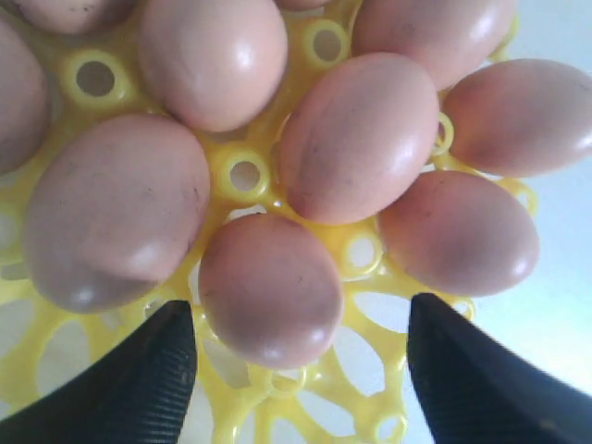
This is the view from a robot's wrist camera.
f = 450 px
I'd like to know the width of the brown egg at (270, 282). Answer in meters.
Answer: 0.044 m
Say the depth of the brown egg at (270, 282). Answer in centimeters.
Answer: 11.9 cm
